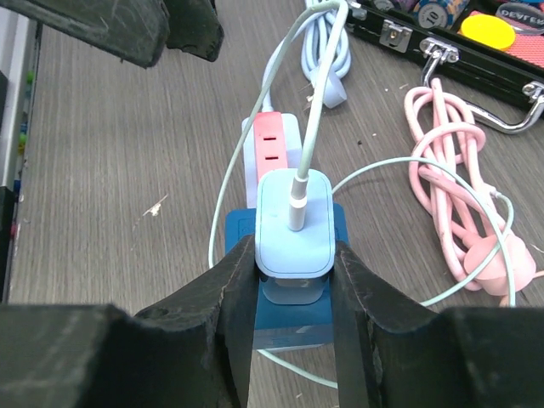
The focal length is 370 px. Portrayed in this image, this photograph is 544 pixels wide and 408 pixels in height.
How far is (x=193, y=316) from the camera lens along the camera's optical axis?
0.07m

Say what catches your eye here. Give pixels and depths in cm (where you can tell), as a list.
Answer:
- pink cable [447, 147]
- table [110, 170]: 30.7 cm

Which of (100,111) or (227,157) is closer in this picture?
(227,157)

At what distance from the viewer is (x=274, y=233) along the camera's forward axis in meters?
0.13

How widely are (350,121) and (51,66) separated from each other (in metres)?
0.29

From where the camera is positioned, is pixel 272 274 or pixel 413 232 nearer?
pixel 272 274

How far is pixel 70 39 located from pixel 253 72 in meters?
0.20

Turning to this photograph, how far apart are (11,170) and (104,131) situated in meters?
0.08

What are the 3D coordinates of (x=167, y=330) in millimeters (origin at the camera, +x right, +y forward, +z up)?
(-14, 50, -17)

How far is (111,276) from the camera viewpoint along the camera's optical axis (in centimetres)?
26.3

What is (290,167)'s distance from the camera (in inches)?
8.31

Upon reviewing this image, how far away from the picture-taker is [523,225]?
262 mm

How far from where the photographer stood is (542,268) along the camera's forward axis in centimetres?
24.6

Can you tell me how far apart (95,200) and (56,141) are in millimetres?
75

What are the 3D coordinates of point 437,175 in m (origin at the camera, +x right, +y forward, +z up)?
(0.113, 0.243, 0.020)

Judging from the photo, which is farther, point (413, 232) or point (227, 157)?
point (227, 157)

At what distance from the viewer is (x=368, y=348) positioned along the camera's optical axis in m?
0.07

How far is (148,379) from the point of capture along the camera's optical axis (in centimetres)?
5.0
